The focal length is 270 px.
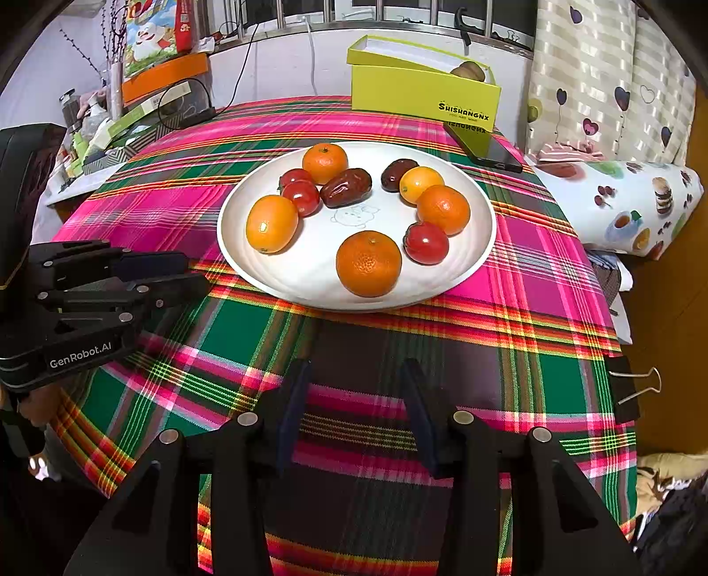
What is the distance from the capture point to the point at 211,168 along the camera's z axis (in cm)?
28.4

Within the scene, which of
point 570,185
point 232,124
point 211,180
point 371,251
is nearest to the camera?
point 371,251

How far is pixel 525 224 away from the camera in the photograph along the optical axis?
0.202 m

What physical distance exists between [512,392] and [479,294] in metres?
0.064

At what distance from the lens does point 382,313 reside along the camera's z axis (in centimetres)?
14.8

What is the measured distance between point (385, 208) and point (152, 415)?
0.210m

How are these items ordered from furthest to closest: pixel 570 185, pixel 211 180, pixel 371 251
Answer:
pixel 570 185 → pixel 211 180 → pixel 371 251

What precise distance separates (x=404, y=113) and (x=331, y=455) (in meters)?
0.521

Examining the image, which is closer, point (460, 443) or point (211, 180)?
point (460, 443)

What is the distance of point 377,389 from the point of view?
0.402 ft

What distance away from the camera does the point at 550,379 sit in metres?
0.118

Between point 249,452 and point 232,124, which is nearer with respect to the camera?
point 249,452

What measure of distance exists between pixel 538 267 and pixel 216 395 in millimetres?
227

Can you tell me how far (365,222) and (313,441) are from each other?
0.145 m

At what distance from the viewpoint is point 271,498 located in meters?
0.090

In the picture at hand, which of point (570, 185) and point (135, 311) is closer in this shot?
point (135, 311)

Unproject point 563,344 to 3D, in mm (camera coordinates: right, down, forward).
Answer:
(132, 29, 131)

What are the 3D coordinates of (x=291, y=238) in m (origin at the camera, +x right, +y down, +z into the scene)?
(-0.039, -0.038, 0.169)

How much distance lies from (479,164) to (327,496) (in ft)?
1.139

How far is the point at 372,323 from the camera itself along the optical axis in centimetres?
14.5

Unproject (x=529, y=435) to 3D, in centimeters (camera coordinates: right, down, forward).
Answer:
(5.5, 4.2, 6.3)

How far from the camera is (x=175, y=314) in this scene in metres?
0.150

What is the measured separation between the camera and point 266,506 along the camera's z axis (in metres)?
0.087
